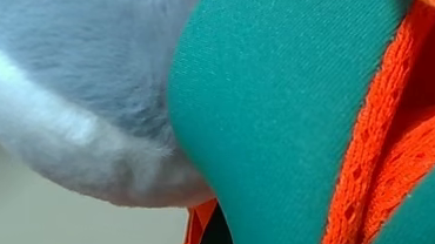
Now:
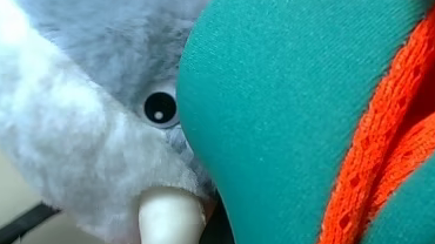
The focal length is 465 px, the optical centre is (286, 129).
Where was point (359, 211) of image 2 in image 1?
moved
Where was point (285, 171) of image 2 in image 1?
moved
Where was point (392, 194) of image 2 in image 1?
moved
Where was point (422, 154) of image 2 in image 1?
moved
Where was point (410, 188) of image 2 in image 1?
moved
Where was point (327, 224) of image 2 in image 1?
moved
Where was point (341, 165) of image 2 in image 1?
moved
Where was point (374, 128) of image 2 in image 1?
moved
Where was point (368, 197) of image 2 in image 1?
moved
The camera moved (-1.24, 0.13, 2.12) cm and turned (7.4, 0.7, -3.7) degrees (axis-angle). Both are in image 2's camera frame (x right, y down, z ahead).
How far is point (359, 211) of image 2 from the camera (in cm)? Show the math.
Same point in image 1: it moved, so can't triangulate
Depth ≈ 6.7 cm
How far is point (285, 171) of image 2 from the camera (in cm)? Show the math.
Same point in image 1: it moved, so can't triangulate
Depth ≈ 7.0 cm
